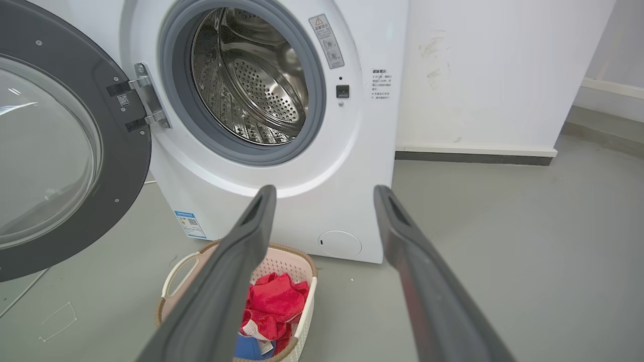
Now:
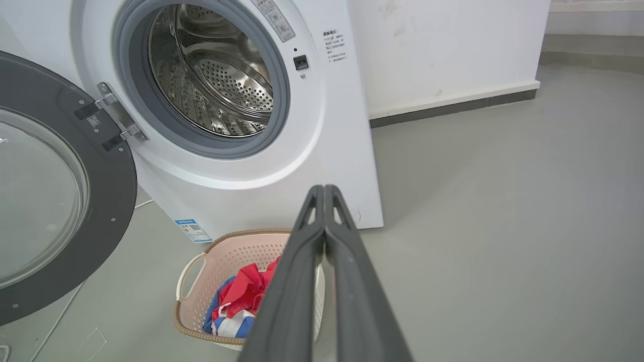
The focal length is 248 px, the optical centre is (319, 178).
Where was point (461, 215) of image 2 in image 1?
[460, 268]
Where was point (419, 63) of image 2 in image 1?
[445, 108]
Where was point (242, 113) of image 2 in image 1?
[264, 118]
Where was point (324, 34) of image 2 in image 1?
[373, 71]
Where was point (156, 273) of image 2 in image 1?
[142, 259]
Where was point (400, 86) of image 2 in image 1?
[422, 125]
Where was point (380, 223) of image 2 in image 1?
[379, 259]
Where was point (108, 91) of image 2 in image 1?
[144, 73]
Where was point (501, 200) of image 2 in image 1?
[503, 261]
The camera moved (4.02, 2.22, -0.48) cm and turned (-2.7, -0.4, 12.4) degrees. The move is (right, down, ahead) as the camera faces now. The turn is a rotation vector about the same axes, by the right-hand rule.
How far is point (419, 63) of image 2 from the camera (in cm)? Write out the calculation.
Match in image 1: (445, 108)
Lens distortion: small
Without the rotation = (445, 108) rotated by (2.7, 0.4, -12.4) degrees = (430, 69)
Shift in x = 430 − 419 = 11 px
Pixels from centre = 430 − 319 = 111 px
Depth = (focal length × move right − pixels from centre × move ahead) ÷ shift = (248 × 4.02 − 111 × (-0.48)) ÷ 11 = (996.96 − (-53.28)) ÷ 11 = 1050.24 ÷ 11 = 95.5 cm
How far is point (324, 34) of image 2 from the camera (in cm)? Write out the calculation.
Match in image 1: (373, 71)
Lens distortion: small
Without the rotation = (373, 71) rotated by (2.7, 0.4, -12.4) degrees = (350, 47)
Shift in x = 350 − 324 = 26 px
Pixels from centre = 350 − 319 = 31 px
Depth = (focal length × move right − pixels from centre × move ahead) ÷ shift = (248 × 4.02 − 31 × (-0.48)) ÷ 26 = (996.96 − (-14.88)) ÷ 26 = 1011.84 ÷ 26 = 38.9 cm
